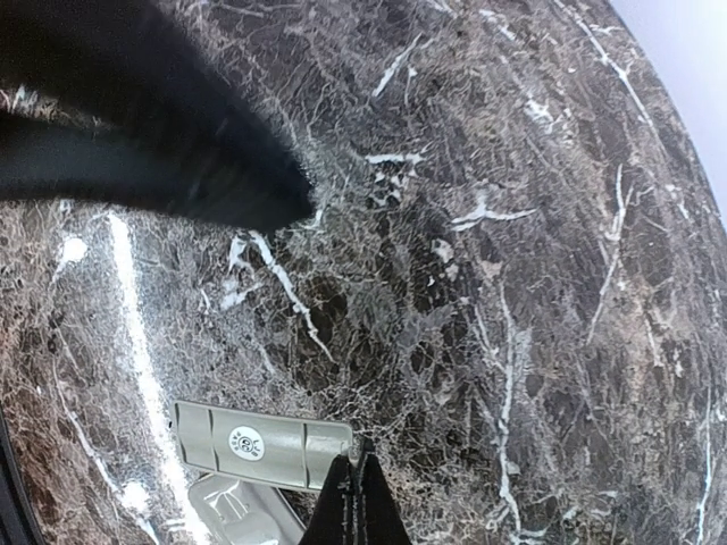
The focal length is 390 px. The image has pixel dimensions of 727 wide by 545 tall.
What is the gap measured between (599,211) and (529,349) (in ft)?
0.439

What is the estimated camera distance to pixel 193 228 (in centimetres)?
22.8

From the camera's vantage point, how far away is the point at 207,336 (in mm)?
217

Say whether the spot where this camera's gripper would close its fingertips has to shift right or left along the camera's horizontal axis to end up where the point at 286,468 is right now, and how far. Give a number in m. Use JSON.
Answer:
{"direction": "left", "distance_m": 0.019}

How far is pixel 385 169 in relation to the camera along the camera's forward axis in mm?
252

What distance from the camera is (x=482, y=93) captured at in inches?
10.90

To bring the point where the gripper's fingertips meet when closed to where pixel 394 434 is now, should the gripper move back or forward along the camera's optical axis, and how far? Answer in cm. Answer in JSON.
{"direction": "forward", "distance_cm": 12.7}

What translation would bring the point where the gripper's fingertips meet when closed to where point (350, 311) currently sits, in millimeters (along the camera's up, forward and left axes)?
(29, 138, 2)

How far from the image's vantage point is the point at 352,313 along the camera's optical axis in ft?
0.758

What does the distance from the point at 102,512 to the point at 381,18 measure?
0.427 m

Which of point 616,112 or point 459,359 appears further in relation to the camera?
point 616,112

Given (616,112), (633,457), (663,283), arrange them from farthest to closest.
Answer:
(616,112) → (663,283) → (633,457)

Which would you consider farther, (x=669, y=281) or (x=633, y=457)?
(x=669, y=281)

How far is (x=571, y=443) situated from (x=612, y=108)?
1.016 ft

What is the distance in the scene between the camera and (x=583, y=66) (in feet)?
1.005

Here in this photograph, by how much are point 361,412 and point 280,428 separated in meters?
0.131

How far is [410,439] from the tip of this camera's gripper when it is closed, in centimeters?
14.1

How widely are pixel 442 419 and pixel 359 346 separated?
70 millimetres

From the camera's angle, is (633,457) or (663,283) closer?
(633,457)

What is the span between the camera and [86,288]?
0.692ft

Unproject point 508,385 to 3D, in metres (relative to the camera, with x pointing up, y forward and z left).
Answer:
(-0.074, 0.235, -0.102)

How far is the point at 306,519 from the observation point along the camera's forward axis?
20.3cm

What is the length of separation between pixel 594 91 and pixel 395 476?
1.239ft

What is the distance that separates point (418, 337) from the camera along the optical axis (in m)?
0.234

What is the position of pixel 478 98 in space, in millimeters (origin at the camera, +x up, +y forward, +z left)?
(138, 276, -100)

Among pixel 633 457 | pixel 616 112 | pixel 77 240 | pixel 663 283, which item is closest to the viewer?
pixel 77 240

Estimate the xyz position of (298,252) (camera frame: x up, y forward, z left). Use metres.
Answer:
(0.013, 0.234, 0.033)
